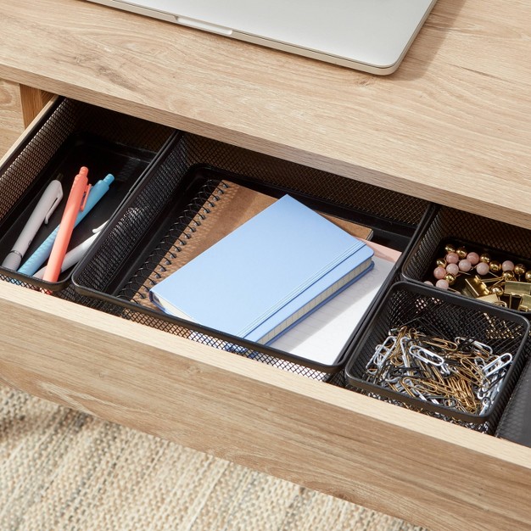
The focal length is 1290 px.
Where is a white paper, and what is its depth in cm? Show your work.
Location: (334, 319)
Edge pixels: (295, 354), (393, 264)
Size in the image = sqrt((393 - 295)**2 + (354 - 264)**2) = 133 px
Actual size ~ 13.1 cm
Depth = focal length * actual size / size in the image = 1290 * 13.1 / 133 = 127.1 cm
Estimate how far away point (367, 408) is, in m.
1.121
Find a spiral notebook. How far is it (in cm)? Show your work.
Location: (234, 215)
Edge pixels: (165, 238), (361, 312)
Size in the image = sqrt((361 - 165)**2 + (312 - 238)**2) = 210 px
Actual size ~ 21.7 cm
Depth = focal length * actual size / size in the image = 1290 * 21.7 / 210 = 133.3 cm
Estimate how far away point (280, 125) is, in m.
1.237
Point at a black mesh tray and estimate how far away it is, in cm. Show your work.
Location: (190, 194)
Edge pixels: (75, 271), (424, 202)
Size in the image = sqrt((424 - 75)**2 + (271 - 202)**2) = 356 px
Actual size ~ 37.9 cm
Depth = focal length * actual size / size in the image = 1290 * 37.9 / 356 = 137.3 cm
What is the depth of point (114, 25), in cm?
132.0
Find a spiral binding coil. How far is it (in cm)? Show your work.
Location: (173, 243)
Edge pixels: (131, 299), (221, 181)
Size in the image = sqrt((221 - 131)**2 + (299 - 181)**2) = 148 px
Actual size ~ 15.6 cm
Depth = focal length * actual size / size in the image = 1290 * 15.6 / 148 = 136.0 cm
